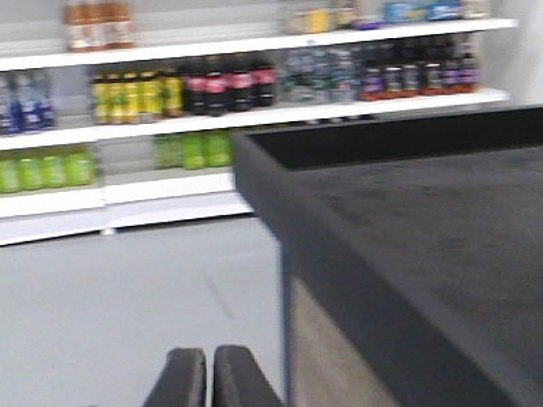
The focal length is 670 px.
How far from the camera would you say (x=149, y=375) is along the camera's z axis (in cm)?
176.3

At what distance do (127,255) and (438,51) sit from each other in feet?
5.37

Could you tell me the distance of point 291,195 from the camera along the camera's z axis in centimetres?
87.9

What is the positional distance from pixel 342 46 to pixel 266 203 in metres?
2.11

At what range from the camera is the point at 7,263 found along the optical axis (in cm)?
246.7

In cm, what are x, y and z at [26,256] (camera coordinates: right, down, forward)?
(-94.4, 20.4, 251.9)

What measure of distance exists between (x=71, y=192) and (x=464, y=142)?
6.179 ft

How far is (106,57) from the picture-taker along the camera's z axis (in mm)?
2604

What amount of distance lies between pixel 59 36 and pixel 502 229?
2.33 metres

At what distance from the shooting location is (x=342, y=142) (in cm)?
121.2

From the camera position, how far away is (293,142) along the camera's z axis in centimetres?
118.6

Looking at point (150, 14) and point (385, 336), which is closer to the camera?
point (385, 336)

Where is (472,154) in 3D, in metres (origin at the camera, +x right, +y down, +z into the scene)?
(0.357, -0.087, 1.261)

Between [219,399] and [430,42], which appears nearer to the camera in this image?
[219,399]

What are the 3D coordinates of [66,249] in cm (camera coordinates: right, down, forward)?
(-80.4, 18.1, 257.1)

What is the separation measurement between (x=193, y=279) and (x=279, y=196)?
4.733ft

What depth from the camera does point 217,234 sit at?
2.70 metres

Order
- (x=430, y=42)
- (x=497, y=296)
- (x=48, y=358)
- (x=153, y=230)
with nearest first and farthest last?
(x=497, y=296) → (x=48, y=358) → (x=153, y=230) → (x=430, y=42)

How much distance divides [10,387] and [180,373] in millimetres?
1805

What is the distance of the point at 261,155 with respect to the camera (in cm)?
103.1

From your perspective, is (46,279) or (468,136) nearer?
(468,136)

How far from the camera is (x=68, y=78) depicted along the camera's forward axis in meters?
2.85

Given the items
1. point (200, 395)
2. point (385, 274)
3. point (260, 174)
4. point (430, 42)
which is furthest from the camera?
point (430, 42)
